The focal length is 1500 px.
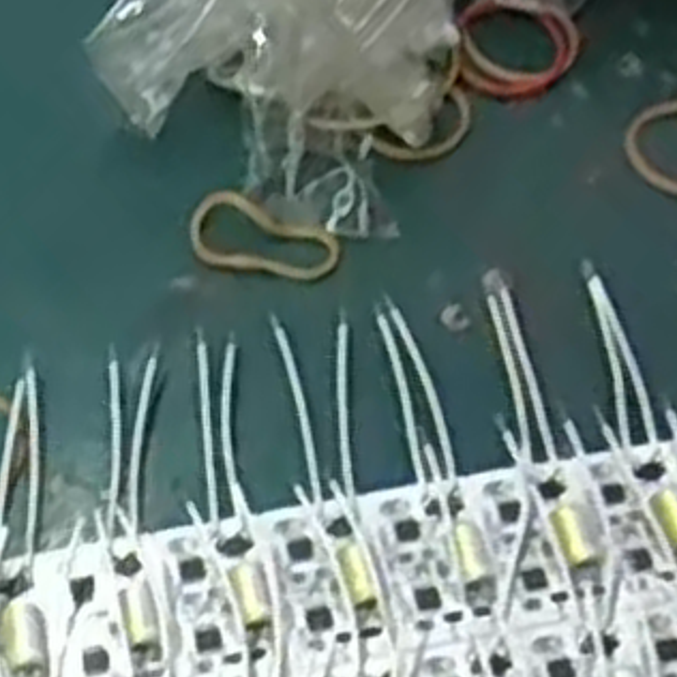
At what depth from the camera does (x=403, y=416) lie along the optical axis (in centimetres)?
32.2

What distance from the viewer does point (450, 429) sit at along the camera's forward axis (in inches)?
12.63

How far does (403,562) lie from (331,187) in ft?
0.304

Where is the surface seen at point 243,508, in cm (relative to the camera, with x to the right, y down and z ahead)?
(-2.0, 3.5, 30.9)

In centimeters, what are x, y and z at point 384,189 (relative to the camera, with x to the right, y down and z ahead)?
(1.1, -3.5, 35.4)

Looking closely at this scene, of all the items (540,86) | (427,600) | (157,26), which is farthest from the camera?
(540,86)

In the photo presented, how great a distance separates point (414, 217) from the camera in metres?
0.350

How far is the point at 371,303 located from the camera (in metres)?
0.334

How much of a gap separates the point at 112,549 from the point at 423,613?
6.4 centimetres

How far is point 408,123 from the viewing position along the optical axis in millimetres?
350

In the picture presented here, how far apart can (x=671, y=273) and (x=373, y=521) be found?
89 millimetres

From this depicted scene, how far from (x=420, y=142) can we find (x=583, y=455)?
8.6cm

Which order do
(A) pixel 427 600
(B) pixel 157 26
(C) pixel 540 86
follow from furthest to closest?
(C) pixel 540 86 > (B) pixel 157 26 > (A) pixel 427 600

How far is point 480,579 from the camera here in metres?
0.302

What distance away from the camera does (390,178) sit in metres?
0.356

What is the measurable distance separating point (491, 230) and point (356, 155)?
38 mm

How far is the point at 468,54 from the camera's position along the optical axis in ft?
1.217

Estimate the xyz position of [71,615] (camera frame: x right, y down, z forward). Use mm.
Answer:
(-53, 55, 297)

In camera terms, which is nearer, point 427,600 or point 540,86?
point 427,600

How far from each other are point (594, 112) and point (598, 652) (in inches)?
5.46

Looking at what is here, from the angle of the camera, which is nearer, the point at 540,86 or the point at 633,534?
the point at 633,534

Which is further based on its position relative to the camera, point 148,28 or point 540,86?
point 540,86

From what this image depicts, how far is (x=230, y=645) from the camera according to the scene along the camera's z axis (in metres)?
0.294
